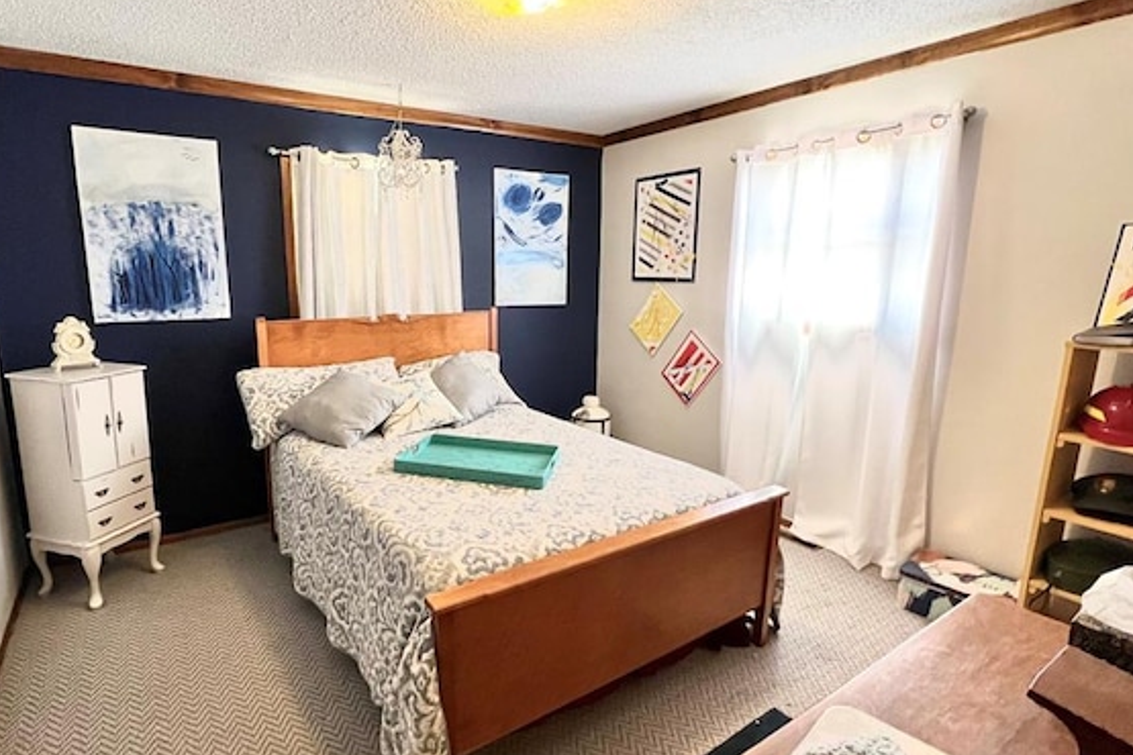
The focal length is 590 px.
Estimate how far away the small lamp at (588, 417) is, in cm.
403.1
